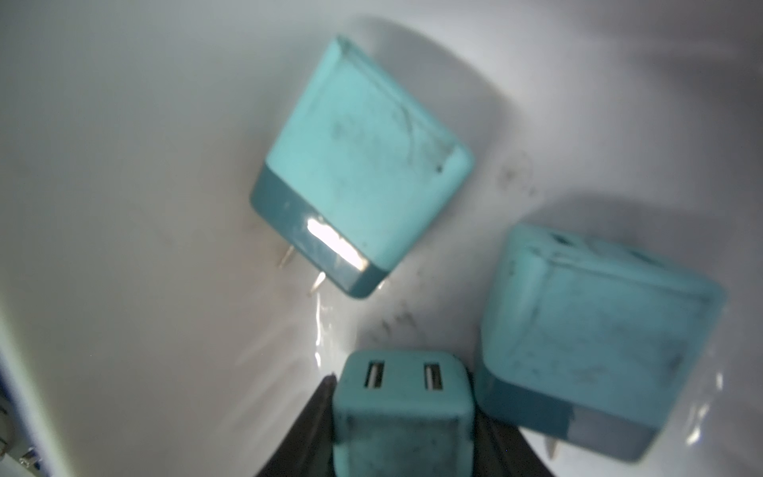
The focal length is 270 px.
Under 2 inches from my fingertips to the teal plug seen at x=422, y=446?
(A) Yes
(B) No

(A)

